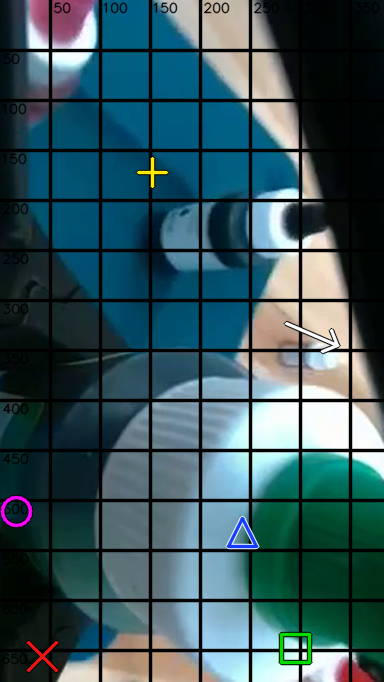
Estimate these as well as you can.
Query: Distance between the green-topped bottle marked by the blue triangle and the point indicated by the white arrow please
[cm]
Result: 38.4 cm
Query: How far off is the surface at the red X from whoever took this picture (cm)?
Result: 5.9 cm
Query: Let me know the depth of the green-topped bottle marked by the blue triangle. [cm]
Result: 4.2 cm
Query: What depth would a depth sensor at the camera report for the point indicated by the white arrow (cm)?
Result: 40.8 cm
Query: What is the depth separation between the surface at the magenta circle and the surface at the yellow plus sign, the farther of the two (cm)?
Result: 23.2 cm
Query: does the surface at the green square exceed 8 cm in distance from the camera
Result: nope
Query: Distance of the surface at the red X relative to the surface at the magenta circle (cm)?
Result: 1.8 cm
